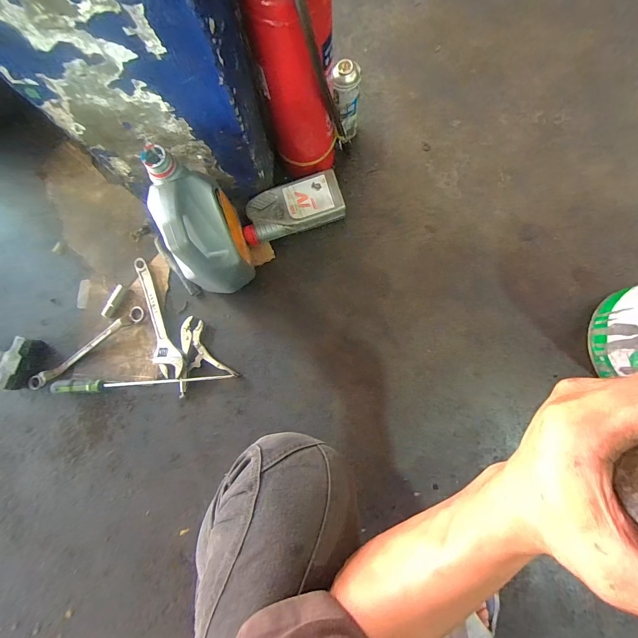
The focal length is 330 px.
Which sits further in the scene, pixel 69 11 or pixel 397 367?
pixel 397 367

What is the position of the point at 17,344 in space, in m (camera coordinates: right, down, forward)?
(-0.642, 0.053, 0.697)

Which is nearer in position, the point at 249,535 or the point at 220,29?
the point at 249,535

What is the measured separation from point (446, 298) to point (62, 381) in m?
0.914

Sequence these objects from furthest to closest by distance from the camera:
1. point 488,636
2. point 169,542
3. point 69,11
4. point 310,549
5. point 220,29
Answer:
point 169,542, point 488,636, point 220,29, point 69,11, point 310,549

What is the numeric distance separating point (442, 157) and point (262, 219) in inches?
17.87

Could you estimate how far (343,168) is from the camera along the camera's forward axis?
2.548 feet

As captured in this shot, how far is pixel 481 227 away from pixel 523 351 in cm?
29.3

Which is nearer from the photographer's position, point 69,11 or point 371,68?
point 69,11

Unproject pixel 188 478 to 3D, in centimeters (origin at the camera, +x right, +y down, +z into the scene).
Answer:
(-30.0, 36.6, 75.4)

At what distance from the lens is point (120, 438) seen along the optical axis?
2.454 feet

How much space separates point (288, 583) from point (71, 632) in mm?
797

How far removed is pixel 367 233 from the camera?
2.495ft

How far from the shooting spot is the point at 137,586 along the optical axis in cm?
71.2

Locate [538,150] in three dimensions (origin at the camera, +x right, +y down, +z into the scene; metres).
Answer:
(0.526, -0.404, 0.785)

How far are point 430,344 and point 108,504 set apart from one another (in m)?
0.812

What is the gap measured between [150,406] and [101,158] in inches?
20.38

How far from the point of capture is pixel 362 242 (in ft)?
2.482

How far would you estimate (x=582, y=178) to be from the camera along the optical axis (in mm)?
775

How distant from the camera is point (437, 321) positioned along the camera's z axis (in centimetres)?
72.6

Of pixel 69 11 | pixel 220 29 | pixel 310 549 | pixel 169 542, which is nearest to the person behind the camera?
pixel 310 549

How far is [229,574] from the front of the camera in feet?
1.002

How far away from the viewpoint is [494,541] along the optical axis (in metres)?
0.209
